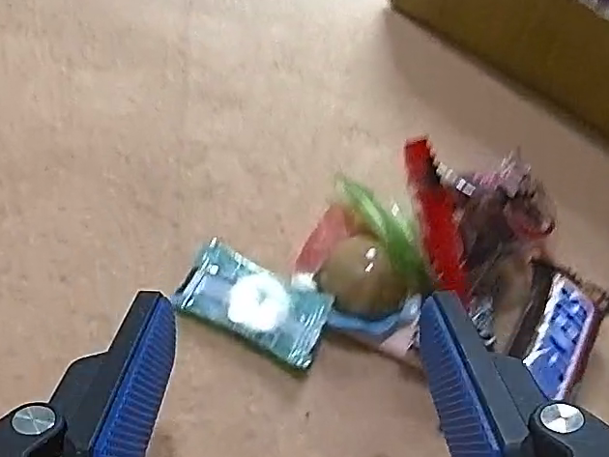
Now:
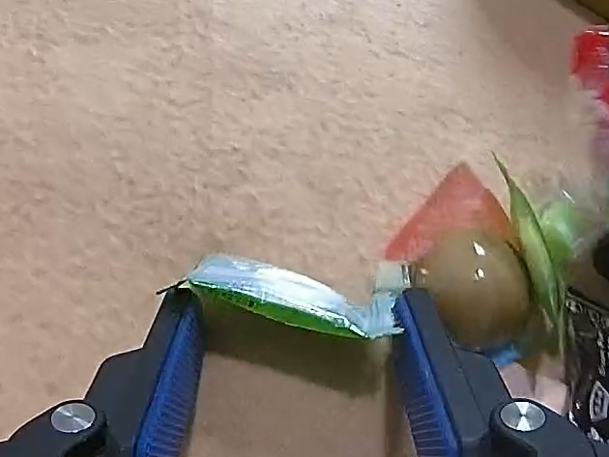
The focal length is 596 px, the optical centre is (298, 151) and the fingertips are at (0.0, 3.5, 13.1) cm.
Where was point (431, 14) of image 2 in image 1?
[352, 64]
